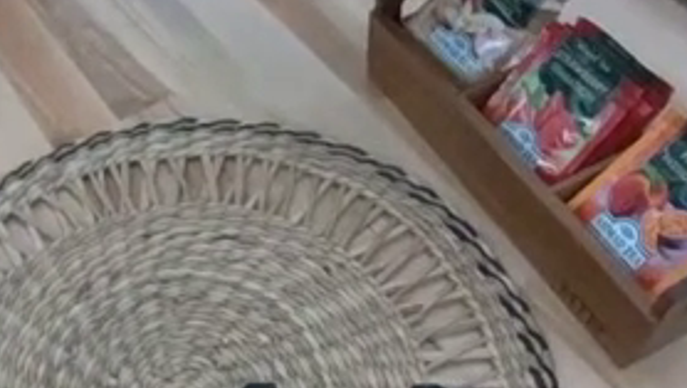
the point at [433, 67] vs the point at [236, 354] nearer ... the point at [236, 354]
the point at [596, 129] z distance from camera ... 0.414 m
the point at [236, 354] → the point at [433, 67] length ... 0.195 m
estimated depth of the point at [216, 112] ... 0.502 m
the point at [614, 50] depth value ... 0.430 m
